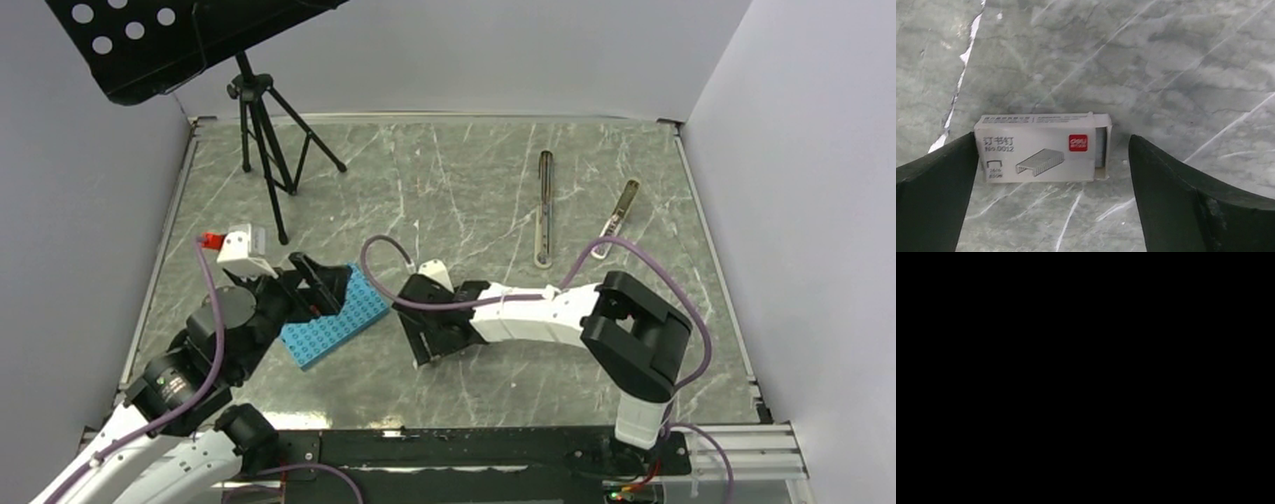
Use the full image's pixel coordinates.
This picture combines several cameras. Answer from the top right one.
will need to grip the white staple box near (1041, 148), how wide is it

about 3.2 cm

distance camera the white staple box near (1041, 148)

about 13.4 cm

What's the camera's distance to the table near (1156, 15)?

about 12.7 cm

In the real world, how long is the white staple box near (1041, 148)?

about 6.1 cm

